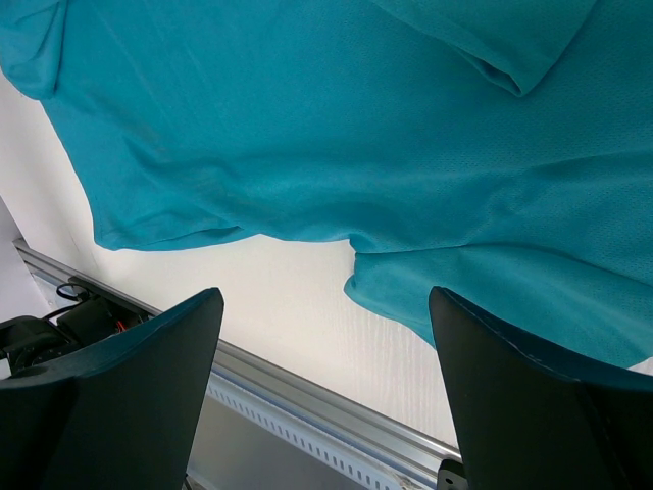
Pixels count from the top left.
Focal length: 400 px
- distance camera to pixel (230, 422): 55.7 cm
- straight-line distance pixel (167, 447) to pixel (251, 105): 20.5 cm
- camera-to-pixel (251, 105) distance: 24.9 cm
